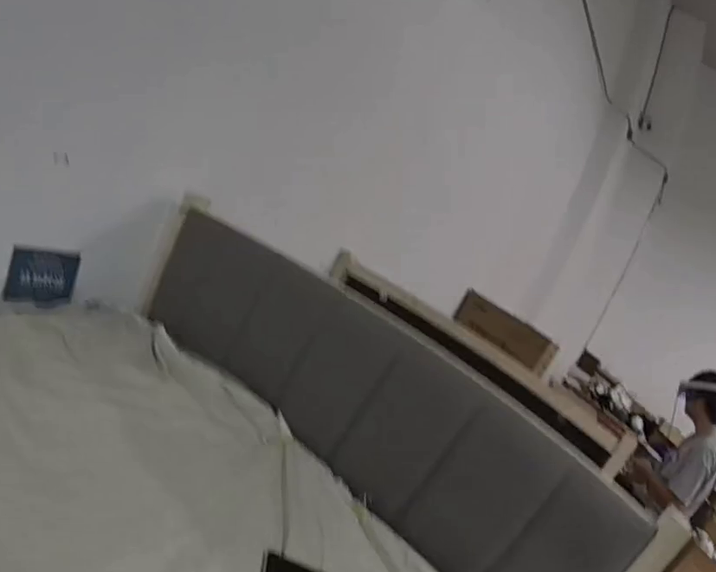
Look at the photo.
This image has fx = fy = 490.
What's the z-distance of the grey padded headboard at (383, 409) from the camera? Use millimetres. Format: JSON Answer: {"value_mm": 783}
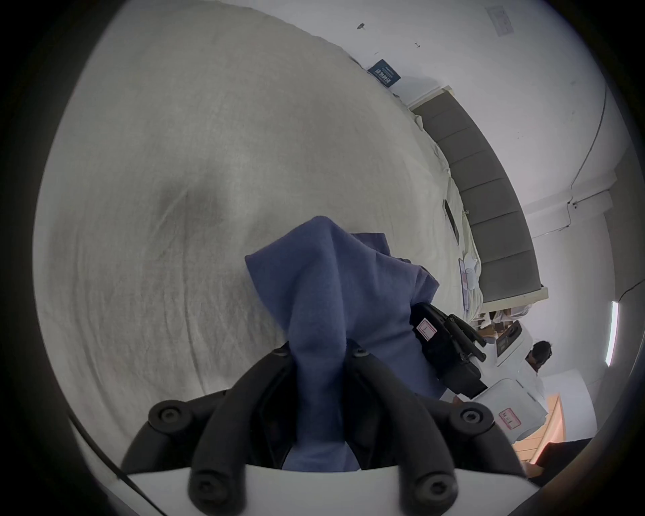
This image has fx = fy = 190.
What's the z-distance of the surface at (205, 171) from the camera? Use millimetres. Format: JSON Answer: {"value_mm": 104}
